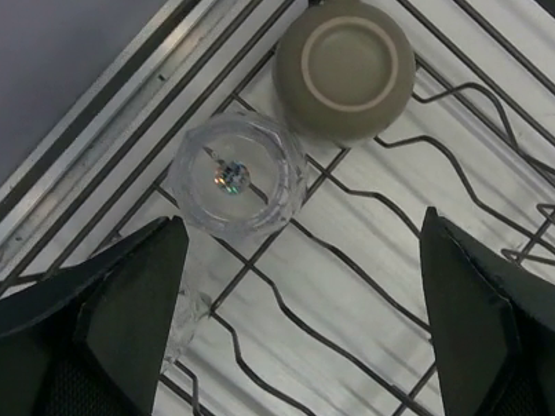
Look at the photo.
Camera-to-spot at [124, 196] range? Roughly is fine. Answer: Around 12 in.
Estimate the camera's range to the small olive-grey cup at [346, 73]. Roughly is fine. Answer: That's 8 in.
Range to the spot at [350, 371]? Roughly is fine. Answer: The depth is 12 in.
For the spot at [302, 412] and the spot at [554, 389], whose distance to the camera is larger? Answer: I think the spot at [302, 412].
I'd like the distance from the camera to the spot at [428, 17]. Roughly is fine. Answer: About 11 in.
Is distance camera to the spot at [362, 177] smaller than 5 in? Answer: no
How far away does the spot at [182, 317] sit from the point where this was shot? Roughly is fine. Answer: The depth is 10 in.
